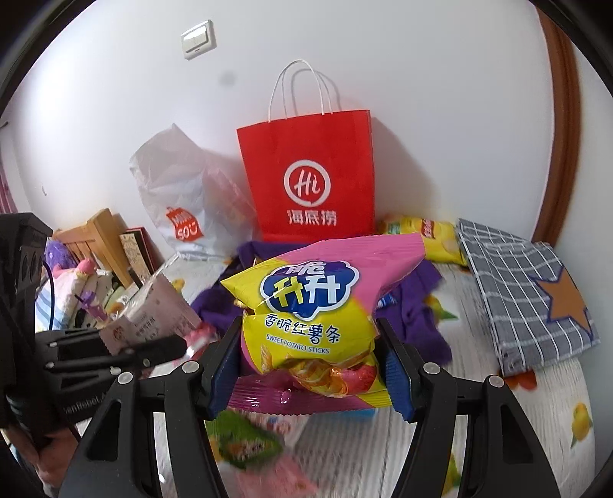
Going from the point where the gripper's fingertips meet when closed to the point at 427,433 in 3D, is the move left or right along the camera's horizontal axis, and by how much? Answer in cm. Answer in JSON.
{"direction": "right", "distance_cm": 2.9}

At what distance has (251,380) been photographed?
0.327 ft

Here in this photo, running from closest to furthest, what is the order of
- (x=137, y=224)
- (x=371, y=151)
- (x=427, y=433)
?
(x=427, y=433) → (x=371, y=151) → (x=137, y=224)

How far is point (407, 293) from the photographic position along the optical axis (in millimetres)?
328

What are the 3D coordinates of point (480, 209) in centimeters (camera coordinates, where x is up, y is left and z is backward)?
(11.6, -38.0, -42.4)

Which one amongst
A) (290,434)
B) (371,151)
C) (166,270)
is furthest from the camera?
(166,270)

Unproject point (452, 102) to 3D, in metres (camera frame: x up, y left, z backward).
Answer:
(0.298, -0.265, -0.310)

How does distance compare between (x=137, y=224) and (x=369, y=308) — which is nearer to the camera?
(x=369, y=308)

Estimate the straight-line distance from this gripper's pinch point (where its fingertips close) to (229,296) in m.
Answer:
0.298

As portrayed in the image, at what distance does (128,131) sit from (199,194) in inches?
17.51

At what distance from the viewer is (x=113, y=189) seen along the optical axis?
63.8 cm

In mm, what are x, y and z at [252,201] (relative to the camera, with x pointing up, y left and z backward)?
(133, 133, -508)

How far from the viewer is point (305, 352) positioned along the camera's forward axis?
77 millimetres

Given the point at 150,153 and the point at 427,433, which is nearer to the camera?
the point at 427,433

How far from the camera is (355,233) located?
1.360 feet

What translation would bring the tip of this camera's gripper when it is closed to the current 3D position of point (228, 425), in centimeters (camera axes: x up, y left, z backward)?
(-11.8, 7.9, -4.3)

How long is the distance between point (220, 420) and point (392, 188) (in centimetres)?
48.7

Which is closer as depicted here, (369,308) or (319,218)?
(369,308)

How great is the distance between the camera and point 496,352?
22.9 cm

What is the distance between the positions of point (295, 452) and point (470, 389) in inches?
8.48

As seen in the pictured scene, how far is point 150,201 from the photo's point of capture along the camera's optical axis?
0.421m

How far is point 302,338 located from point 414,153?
1.478 feet

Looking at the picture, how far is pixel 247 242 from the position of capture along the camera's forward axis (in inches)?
19.57

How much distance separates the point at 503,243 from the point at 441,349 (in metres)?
0.323

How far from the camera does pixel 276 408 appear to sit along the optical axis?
0.339 feet

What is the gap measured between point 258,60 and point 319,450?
2.046 ft

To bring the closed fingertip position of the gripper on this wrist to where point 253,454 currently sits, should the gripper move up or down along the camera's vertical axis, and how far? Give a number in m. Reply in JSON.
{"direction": "down", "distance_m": 0.153}
